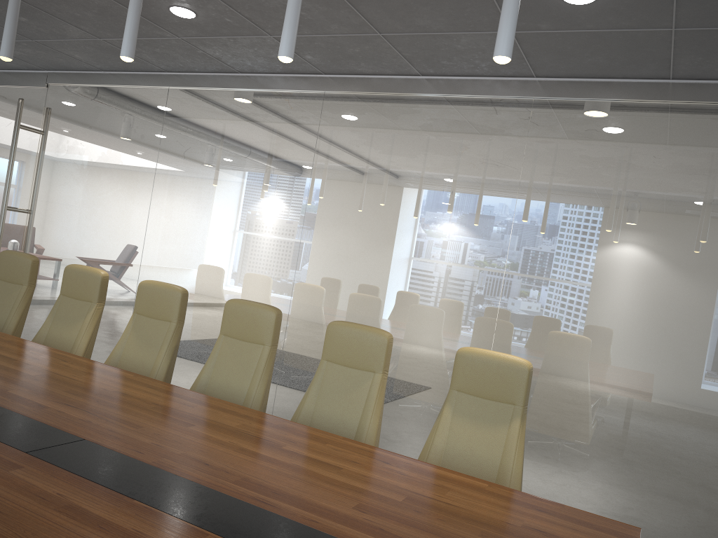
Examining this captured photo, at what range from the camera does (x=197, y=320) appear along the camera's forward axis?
6504 mm

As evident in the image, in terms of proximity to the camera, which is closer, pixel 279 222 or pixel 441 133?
pixel 441 133

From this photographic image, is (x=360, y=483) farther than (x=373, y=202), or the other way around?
(x=373, y=202)

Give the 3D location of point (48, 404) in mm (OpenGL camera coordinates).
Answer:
(-1430, -625, -2866)

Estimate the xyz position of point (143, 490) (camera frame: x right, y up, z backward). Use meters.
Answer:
(-0.73, -0.75, -2.10)

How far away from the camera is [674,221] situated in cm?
462

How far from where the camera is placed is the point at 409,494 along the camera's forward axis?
8.09ft

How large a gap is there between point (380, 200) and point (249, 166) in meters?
1.53

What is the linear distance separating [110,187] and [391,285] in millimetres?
3708

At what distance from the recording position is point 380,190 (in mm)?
5679

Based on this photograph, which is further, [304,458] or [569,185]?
[569,185]

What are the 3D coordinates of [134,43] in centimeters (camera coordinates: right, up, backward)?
(-118, 118, -326)

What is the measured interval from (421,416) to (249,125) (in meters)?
3.36

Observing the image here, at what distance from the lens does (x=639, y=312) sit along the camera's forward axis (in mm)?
4680

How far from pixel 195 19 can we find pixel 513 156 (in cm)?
283

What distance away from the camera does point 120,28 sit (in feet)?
18.3

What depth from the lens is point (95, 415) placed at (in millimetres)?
2814

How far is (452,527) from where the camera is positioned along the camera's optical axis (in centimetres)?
222

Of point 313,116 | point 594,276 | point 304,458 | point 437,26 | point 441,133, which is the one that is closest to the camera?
point 304,458

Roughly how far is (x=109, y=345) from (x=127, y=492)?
17.6 feet

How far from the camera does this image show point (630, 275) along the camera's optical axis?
4.73m

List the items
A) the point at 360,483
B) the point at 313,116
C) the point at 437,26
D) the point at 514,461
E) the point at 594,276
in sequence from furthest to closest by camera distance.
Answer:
the point at 313,116, the point at 594,276, the point at 437,26, the point at 514,461, the point at 360,483

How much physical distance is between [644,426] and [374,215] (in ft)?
9.20
